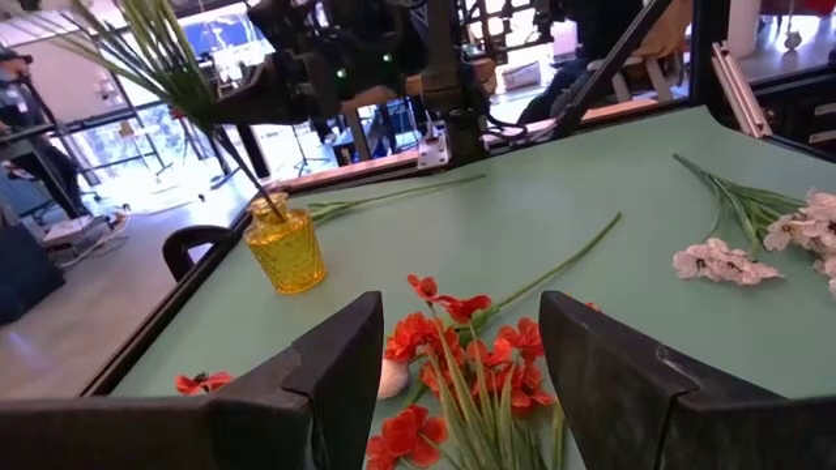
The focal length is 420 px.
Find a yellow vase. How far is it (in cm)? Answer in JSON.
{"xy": [280, 236], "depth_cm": 43.3}
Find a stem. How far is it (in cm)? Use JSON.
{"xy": [579, 255], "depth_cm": 39.4}
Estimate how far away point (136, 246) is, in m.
3.37
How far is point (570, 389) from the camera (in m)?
0.09
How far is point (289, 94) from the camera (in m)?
0.39
